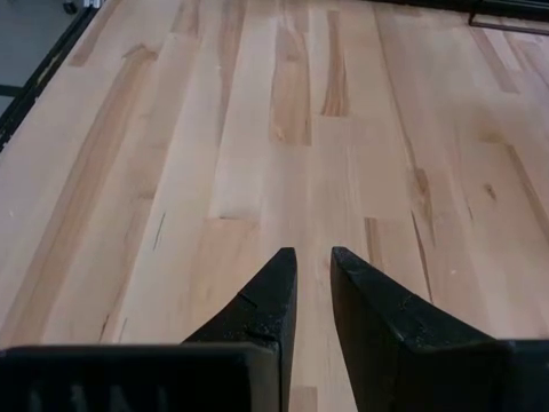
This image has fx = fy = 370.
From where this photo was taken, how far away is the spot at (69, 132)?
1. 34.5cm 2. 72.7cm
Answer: 1. 34.5cm
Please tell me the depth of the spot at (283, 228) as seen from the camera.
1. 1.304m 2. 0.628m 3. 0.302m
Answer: 3. 0.302m
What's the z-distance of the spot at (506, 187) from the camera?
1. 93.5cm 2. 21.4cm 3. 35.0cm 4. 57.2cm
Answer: 3. 35.0cm
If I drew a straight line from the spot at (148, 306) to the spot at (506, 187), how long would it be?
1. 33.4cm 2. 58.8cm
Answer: 1. 33.4cm
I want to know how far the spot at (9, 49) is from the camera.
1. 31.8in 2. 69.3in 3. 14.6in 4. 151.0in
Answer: 2. 69.3in
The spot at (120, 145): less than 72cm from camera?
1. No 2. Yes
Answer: 2. Yes
